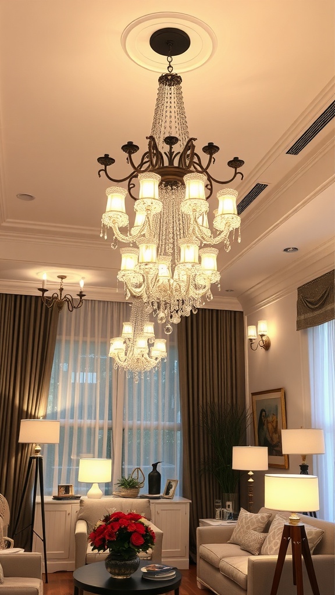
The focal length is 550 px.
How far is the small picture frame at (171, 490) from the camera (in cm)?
681.1
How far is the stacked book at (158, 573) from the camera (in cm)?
421.5
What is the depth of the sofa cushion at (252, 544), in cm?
505.9
